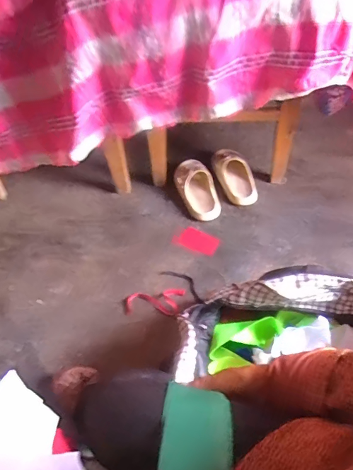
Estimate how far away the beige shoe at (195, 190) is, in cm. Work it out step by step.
Edge pixels: (187, 160), (207, 222)
Physical size parallel to the image plane ~ 18.5 cm
Size in pixels = sqrt((207 - 187)**2 + (222 - 160)**2) = 65 px
Focal length ~ 400 px
Depth = focal length * physical size / size in pixels = 400 * 18.5 / 65 = 113.8 cm
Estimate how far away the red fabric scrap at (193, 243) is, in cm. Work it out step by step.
Edge pixels: (179, 234), (216, 250)
Physical size parallel to the image plane ~ 10.8 cm
Size in pixels = sqrt((216 - 179)**2 + (250 - 234)**2) = 40 px
Depth = focal length * physical size / size in pixels = 400 * 10.8 / 40 = 108.0 cm
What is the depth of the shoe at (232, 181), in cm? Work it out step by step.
Edge pixels: (221, 149), (249, 205)
Physical size parallel to the image plane ~ 18.1 cm
Size in pixels = sqrt((249 - 221)**2 + (205 - 149)**2) = 63 px
Depth = focal length * physical size / size in pixels = 400 * 18.1 / 63 = 114.9 cm
